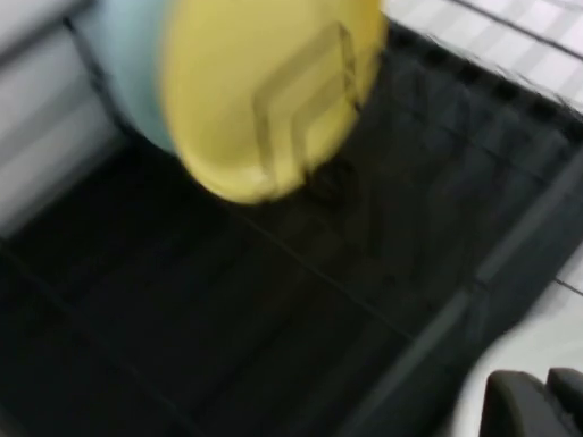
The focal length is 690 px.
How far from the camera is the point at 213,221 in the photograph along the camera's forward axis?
1.625ft

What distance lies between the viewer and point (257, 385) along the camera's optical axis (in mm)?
416

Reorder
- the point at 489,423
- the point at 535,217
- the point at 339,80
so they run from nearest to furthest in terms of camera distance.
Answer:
1. the point at 489,423
2. the point at 535,217
3. the point at 339,80

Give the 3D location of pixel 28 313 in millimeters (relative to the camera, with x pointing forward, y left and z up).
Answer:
(459, 176, -64)

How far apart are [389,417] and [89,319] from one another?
0.684ft

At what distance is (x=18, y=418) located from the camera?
0.41 metres

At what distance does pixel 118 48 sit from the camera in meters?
0.41

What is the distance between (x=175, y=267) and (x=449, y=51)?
0.29m

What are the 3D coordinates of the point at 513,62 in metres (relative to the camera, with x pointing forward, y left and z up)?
(0.580, -0.181, 0.127)

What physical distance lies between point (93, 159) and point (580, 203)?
0.34m

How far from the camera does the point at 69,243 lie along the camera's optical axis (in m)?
0.49

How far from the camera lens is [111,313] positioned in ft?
1.49

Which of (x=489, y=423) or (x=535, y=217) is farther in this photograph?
(x=535, y=217)

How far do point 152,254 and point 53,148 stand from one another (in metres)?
0.11

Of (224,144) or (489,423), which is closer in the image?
(489,423)

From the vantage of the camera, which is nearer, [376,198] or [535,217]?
[535,217]

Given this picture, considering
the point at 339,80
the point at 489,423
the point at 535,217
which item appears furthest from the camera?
the point at 339,80

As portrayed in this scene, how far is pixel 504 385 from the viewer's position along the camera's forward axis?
0.352ft

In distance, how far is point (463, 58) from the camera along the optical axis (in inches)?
22.45

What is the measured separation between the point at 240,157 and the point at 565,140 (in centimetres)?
23.9

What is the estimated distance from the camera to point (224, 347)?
433 millimetres

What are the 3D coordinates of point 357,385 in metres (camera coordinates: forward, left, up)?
(0.408, -0.039, -0.099)

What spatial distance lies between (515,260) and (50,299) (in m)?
0.30
